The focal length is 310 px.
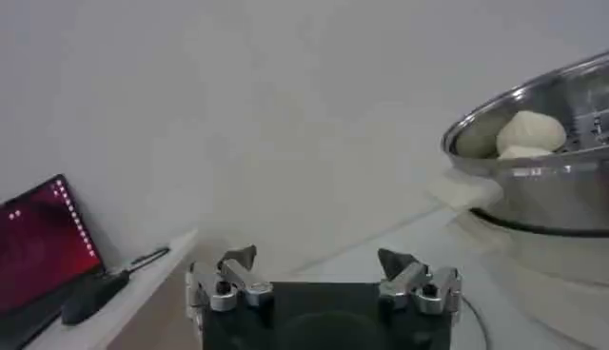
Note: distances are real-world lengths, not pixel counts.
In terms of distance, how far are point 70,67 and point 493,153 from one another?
2.700ft

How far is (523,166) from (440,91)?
1.345 ft

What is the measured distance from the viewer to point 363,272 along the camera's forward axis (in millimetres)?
619

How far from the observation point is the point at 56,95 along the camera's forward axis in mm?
684

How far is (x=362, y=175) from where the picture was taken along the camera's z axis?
682 mm

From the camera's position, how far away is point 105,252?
2.512 ft

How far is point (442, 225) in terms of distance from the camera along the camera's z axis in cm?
62.4

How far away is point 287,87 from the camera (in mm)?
644

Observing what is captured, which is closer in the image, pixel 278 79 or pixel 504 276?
pixel 504 276

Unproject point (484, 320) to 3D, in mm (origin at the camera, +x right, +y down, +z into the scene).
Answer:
(234, 186, 399)

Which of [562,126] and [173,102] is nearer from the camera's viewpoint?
[562,126]

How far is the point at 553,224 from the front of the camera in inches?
10.38

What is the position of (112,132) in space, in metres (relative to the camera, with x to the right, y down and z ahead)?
(-0.422, -0.095, 0.695)

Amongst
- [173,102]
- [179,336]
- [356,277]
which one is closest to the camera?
[356,277]

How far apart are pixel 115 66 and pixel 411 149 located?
0.649 meters

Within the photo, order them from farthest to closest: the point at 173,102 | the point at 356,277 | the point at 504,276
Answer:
1. the point at 173,102
2. the point at 356,277
3. the point at 504,276

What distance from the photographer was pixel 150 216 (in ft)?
2.426

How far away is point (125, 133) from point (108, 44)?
0.186m

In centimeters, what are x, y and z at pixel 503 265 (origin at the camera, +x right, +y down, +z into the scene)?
(22.4, 10.1, 34.7)

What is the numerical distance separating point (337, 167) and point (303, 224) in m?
0.155

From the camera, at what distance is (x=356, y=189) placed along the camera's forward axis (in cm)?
69.2

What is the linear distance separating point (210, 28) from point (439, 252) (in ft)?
2.008
